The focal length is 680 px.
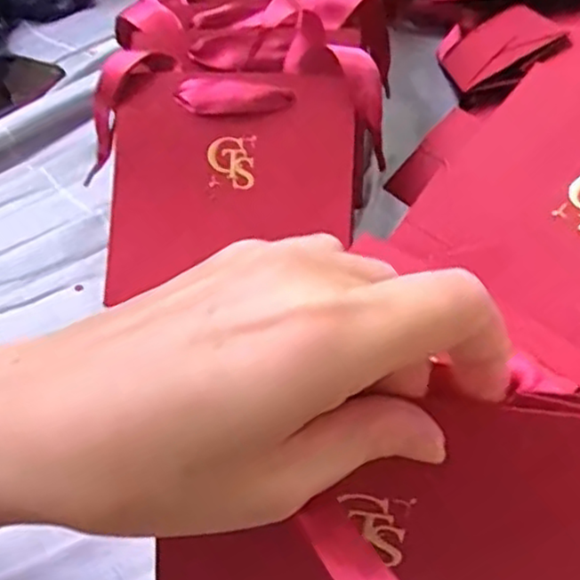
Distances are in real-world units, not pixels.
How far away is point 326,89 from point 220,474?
0.307m

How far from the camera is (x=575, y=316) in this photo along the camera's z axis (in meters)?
0.312

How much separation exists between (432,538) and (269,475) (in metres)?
0.088

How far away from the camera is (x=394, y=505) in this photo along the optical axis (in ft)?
0.685

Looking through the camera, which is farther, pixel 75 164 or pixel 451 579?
pixel 75 164

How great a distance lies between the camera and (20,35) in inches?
23.32

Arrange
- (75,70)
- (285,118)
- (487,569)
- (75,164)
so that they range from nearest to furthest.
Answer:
(487,569)
(285,118)
(75,164)
(75,70)

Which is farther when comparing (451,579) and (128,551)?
(128,551)

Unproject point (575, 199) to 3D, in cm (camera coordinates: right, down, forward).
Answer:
(13.4, -4.2, 33.9)

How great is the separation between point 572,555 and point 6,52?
0.563 metres

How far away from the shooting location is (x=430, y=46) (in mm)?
574

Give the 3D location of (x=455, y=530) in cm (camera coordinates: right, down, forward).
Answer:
(5.1, 7.5, 21.3)

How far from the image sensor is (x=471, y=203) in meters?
0.349

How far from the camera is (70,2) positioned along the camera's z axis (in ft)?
2.110

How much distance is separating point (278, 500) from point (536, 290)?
206 mm

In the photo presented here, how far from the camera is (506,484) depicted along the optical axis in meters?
0.205

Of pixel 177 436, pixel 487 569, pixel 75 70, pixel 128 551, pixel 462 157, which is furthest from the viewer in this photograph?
pixel 75 70

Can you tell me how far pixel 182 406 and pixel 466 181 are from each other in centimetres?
25.7

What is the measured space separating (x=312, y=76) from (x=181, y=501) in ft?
1.030

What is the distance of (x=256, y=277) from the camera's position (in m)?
0.153

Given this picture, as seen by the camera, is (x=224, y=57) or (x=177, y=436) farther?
(x=224, y=57)

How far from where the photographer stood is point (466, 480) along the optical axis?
204 millimetres

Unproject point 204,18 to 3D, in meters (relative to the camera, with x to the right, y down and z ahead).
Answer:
(-0.055, -0.169, 0.431)
